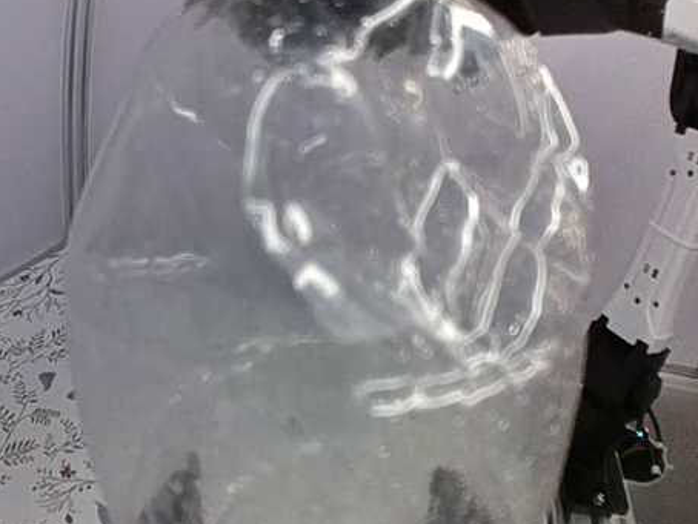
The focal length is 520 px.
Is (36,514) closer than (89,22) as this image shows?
Yes

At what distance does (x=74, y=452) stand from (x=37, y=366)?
0.138m

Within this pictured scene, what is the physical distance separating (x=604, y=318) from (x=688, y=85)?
0.220 metres

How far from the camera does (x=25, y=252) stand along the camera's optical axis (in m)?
0.693

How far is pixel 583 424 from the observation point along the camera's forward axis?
0.467 m

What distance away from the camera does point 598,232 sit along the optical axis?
0.645m

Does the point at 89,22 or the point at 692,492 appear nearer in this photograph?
the point at 692,492

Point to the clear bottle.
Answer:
(332, 328)

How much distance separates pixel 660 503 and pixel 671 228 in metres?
0.279

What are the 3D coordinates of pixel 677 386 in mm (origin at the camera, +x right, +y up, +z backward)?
(469, -182, -638)

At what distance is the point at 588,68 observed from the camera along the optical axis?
0.567 meters

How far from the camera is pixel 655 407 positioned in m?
0.586

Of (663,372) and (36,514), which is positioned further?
(663,372)

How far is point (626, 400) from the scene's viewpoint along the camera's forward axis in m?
0.432

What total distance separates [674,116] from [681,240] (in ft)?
0.349

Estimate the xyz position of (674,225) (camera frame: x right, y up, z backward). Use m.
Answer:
(0.277, 0.027, -0.388)

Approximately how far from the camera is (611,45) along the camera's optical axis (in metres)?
0.550

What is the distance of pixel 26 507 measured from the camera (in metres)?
0.330
